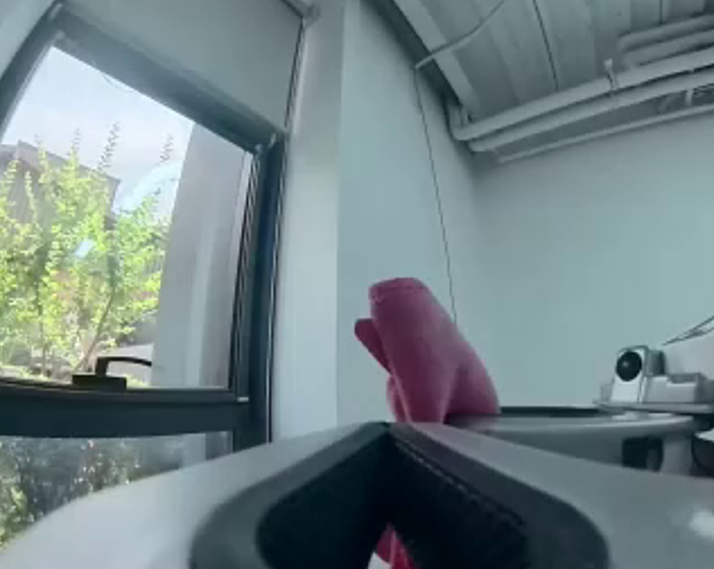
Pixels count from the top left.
Q: Camera distance of the spot at (80, 71) (metres)? A rough figure will do.
A: Somewhere near 0.7 m.
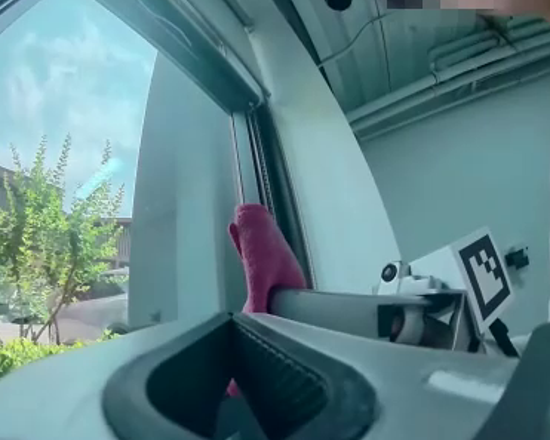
Q: Camera distance of the spot at (233, 22) (metres)? A rough figure will do.
A: Somewhere near 0.8 m.
